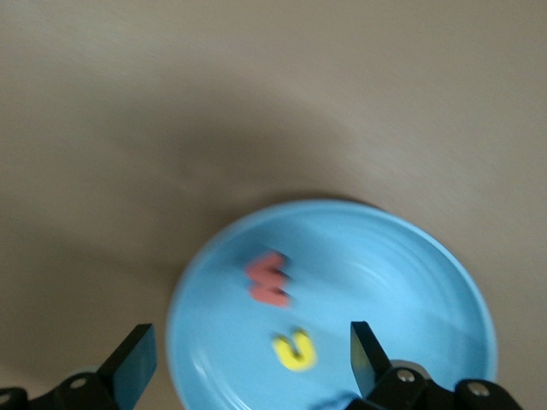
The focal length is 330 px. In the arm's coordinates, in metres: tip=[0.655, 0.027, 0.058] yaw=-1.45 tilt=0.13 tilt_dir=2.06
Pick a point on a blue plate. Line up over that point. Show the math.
Blue plate: pixel (410, 283)
Spot straight below the gripper: (266, 286)
Gap right in the image ≈ 0.091 m
Gap up in the image ≈ 0.003 m
Image right, in the arm's axes = (cos(yaw), sin(yaw)) = (cos(-1.45), sin(-1.45)) = (0.121, -0.993)
Image up, in the arm's axes = (-sin(yaw), cos(yaw)) = (0.993, 0.121)
Move = gap right * image right + gap up * image up = 0.091 * (0.121, -0.993) + 0.003 * (0.993, 0.121) = (0.014, -0.090) m
Target = tip + move = (0.655, 0.027) + (0.014, -0.090) = (0.669, -0.063) m
Distance to move = sqrt(0.014^2 + (-0.090)^2) = 0.091 m
Lined up before the move (within 0.02 m)? 0.091 >= 0.02, so no
